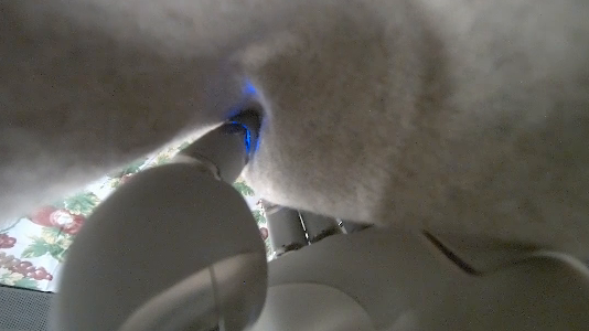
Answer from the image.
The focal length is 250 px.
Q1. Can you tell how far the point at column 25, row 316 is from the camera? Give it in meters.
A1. 1.069 meters

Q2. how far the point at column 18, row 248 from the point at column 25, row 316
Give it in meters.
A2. 0.937 meters

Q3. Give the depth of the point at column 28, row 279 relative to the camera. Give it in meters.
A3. 0.554 meters

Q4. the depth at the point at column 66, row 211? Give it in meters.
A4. 0.517 meters

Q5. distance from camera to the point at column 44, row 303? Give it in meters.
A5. 1.135 meters

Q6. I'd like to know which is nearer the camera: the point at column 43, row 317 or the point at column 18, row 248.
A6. the point at column 18, row 248

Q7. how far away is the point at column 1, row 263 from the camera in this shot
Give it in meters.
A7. 0.517 meters

